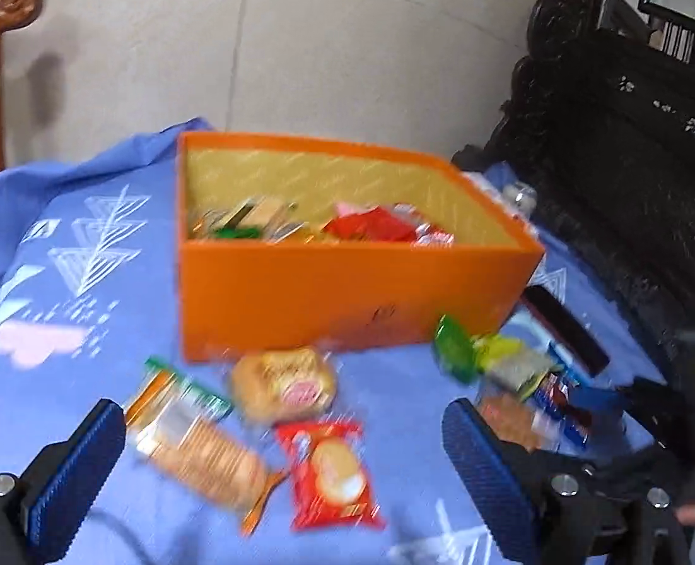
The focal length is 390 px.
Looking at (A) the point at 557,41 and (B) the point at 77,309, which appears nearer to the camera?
(B) the point at 77,309

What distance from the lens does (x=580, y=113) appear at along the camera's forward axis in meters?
0.574

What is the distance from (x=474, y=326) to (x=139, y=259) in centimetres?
35.9

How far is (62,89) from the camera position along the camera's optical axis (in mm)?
408

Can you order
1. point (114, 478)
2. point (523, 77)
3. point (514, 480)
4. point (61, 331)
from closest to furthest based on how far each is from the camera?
point (514, 480) → point (114, 478) → point (61, 331) → point (523, 77)

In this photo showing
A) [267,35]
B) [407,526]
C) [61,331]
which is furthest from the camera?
[267,35]

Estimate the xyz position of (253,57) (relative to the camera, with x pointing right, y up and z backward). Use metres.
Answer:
(-0.127, 0.335, -0.495)

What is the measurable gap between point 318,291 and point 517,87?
1.791 ft

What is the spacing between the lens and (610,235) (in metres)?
0.543

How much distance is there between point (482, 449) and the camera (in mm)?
88

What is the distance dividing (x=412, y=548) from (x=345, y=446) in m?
0.090

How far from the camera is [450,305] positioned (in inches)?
13.72

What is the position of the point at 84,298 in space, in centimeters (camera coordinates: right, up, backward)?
(-24.4, -1.3, -30.3)

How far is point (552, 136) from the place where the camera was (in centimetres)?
64.0

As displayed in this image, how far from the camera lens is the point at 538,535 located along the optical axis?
6.0 cm

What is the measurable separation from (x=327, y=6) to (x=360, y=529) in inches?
24.75

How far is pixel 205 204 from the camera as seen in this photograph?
16.66 inches

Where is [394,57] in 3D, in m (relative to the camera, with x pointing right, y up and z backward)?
(0.090, 0.367, -0.560)

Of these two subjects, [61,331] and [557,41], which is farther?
[557,41]

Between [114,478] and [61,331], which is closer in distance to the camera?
[114,478]

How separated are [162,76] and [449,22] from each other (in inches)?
18.76

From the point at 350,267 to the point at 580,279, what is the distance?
1.605ft

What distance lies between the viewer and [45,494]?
5.1 cm
